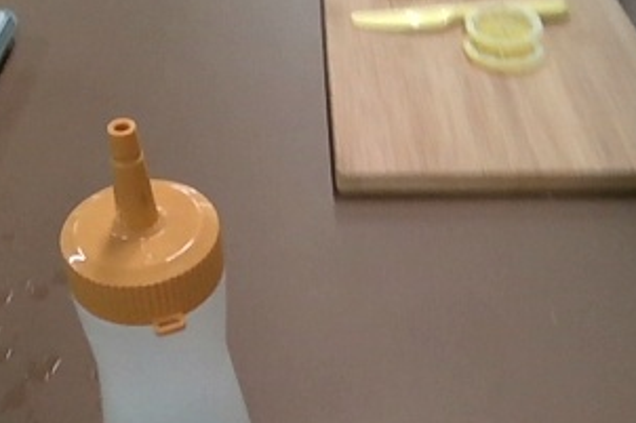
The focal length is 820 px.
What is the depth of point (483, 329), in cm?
44.2
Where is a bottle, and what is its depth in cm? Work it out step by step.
Location: (167, 369)
Endpoints: (90, 347), (226, 318)
Apparent size = √((226 - 90)² + (347 - 318)²) = 139 px
Real size ≈ 4.9 cm
Depth = focal length × real size / apparent size = 820 × 4.9 / 139 = 28.9 cm
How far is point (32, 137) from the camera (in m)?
0.586
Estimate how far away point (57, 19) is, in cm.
71.0
